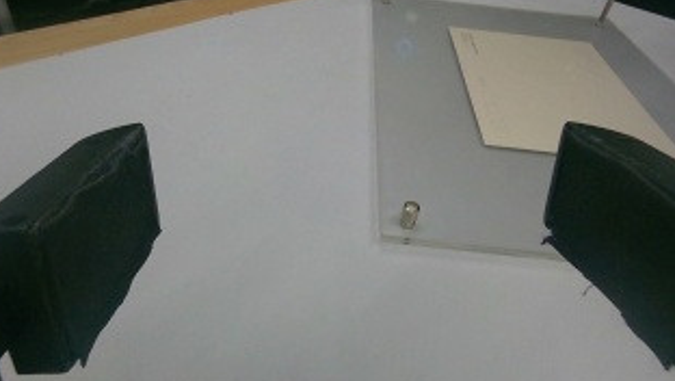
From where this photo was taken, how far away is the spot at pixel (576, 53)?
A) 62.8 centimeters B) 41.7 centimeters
B
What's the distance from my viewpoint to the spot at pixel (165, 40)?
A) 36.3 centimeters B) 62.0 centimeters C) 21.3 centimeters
A
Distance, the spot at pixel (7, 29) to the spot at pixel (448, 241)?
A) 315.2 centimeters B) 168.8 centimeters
B
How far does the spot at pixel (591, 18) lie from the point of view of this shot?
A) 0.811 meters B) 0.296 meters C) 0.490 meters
C
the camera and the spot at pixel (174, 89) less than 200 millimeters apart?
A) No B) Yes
A
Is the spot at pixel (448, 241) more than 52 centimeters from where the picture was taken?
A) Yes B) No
B
